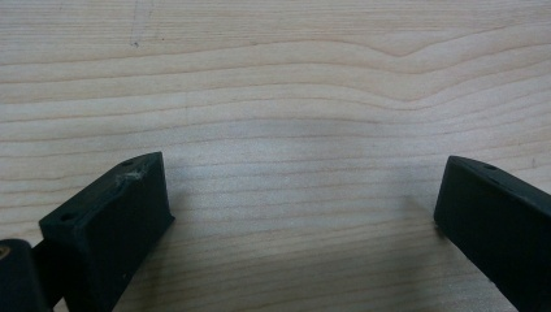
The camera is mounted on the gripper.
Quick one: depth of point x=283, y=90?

12.1 cm

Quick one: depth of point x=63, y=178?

10.5 cm

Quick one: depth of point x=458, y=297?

8.7 cm

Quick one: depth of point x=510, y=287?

6.1 cm

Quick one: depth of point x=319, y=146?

11.0 cm

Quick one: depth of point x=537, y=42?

13.3 cm

